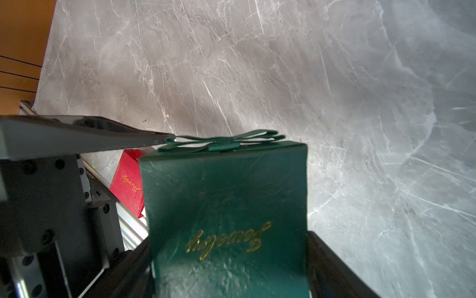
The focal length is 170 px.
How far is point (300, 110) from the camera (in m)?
0.237
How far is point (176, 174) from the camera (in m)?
0.079
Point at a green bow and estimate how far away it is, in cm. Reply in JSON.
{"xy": [212, 146], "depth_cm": 8.3}
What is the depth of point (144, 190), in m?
0.079
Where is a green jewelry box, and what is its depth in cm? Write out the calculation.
Position in the image: (225, 191)
Opposite edges: (146, 215), (306, 213)
Size in pixels = sqrt((306 - 146)**2 + (215 - 213)**2) = 160 px
Real size ~ 8.0 cm
Distance = focal length * real size / size in pixels = 170 * 8.0 / 160 = 8.5 cm
